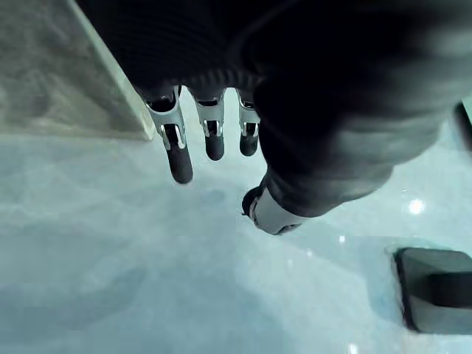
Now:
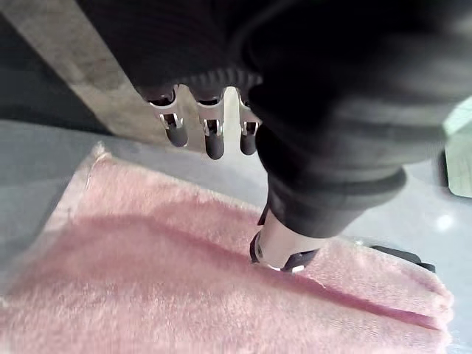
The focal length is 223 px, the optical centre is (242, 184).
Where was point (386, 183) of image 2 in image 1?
on the gripper
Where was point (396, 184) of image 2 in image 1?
on the gripper
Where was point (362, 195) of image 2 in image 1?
on the gripper
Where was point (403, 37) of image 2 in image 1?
on the gripper
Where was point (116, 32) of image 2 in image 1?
on the gripper
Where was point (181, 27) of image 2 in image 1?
on the gripper
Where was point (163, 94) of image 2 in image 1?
on the gripper
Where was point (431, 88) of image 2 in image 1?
on the gripper
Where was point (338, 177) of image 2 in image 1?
on the gripper
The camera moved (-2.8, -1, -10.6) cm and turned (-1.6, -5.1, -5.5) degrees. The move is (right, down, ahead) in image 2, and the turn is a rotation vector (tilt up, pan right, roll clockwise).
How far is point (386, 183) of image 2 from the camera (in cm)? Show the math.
Same point in image 1: it moves with the camera, so can't triangulate
Depth ≈ 6.2 cm
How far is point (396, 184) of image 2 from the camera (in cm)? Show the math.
Same point in image 1: it moves with the camera, so can't triangulate
Depth ≈ 6.6 cm
